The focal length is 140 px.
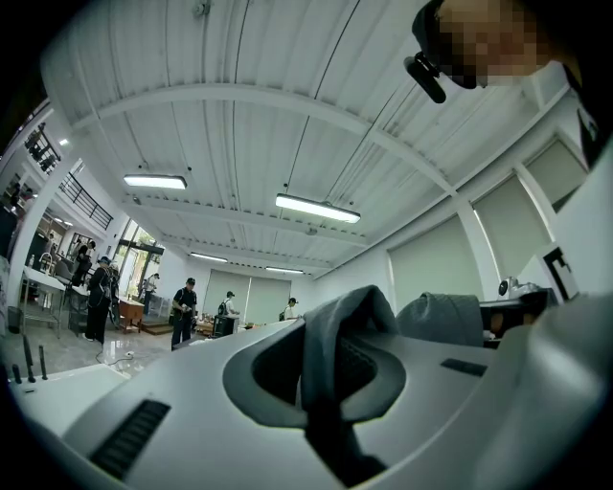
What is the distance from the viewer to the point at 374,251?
3.141 meters

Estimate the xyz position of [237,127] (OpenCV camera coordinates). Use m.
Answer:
(-0.754, -1.240, 1.177)

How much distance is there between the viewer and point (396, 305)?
7.854 feet

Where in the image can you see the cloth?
(338, 329)

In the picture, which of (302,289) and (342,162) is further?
(302,289)

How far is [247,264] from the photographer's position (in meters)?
4.586

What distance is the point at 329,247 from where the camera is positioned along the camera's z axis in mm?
3691

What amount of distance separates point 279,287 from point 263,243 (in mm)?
1775

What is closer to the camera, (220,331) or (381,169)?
(381,169)

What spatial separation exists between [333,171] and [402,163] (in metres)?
0.874

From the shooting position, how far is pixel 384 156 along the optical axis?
1421mm

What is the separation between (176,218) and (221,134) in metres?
2.647

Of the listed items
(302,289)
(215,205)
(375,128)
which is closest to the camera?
(375,128)

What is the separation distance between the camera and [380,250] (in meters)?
2.977

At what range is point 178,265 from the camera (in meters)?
3.751

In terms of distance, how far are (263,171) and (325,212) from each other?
977 millimetres

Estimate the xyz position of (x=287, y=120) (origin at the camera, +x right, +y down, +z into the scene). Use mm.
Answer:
(-208, -1227, 1144)

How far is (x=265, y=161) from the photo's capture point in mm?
1581
